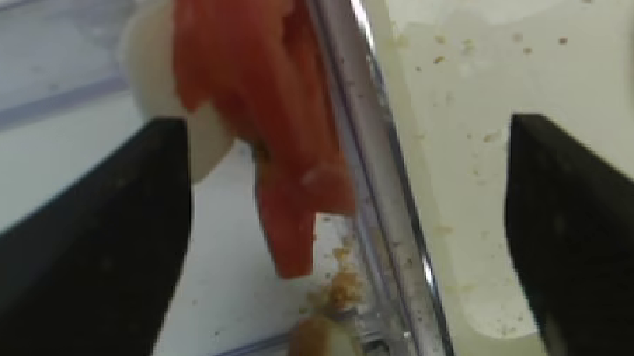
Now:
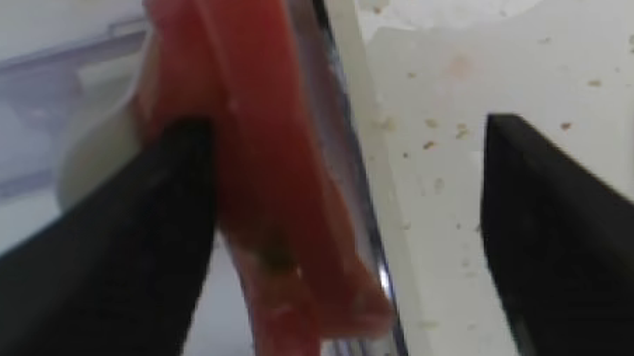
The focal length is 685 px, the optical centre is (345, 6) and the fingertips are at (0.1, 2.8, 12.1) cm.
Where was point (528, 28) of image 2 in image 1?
out of view
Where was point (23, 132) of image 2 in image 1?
[84, 47]
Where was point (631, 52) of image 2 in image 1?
out of view
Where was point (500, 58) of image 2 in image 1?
out of view
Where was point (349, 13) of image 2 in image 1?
out of view
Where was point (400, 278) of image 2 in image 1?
[417, 182]
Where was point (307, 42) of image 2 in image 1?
out of view
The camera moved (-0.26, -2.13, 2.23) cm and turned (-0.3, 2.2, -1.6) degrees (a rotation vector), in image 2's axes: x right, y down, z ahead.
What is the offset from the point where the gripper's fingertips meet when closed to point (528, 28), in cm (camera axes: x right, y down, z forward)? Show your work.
Match in image 1: out of view, so can't triangulate
Depth by eye ~ 17.5 cm
Right of the camera = (x - centre x) * depth / focal length = (528 - 345) * 17.5 / 685 = 4.7 cm
Down from the camera = (y - centre y) * depth / focal length = (28 - 6) * 17.5 / 685 = 0.6 cm
From the fingertips = (right, down, depth) - fingertips = (4.7, 0.6, 17.5) - (0.1, 2.8, 12.1) = (4.6, -2.2, 5.4) cm
Between the fingers? no
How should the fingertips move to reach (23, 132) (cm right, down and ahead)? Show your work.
Match in image 1: (84, 47)
Lens distortion: small
Without the rotation = (84, 47) rotated by (0.3, -2.2, 1.6) degrees = (52, 36)
Parallax in y = 36 - 132 = -96 px
Pixels from centre = 36 - 6 = 30 px
Depth = (focal length * move down - pixels from centre * move ahead) / parallax = (685 * (-2.13) - 30 * 2.23) / (-96) = (-1459.05 - 66.9) / (-96) = -1525.95 / (-96) = 15.9 cm
Right of the camera = (x - centre x) * depth / focal length = (23 - 345) * 15.9 / 685 = -7.5 cm
Down from the camera = (y - centre y) * depth / focal length = (132 - 6) * 15.9 / 685 = 2.9 cm
From the fingertips = (right, down, depth) - fingertips = (-7.5, 2.9, 15.9) - (0.1, 2.8, 12.1) = (-7.6, 0.1, 3.8) cm
Between the fingers? no
